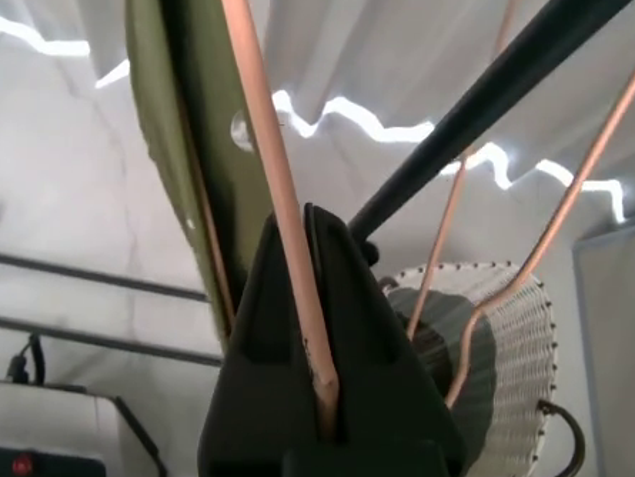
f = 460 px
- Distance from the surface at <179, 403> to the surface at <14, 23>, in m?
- 1.08 metres.
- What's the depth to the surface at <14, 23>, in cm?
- 113 centimetres.
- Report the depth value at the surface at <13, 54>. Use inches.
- 45 inches.
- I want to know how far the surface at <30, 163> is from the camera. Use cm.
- 109 centimetres.
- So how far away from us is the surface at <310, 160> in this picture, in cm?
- 129 centimetres.
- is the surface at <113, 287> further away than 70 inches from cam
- No.
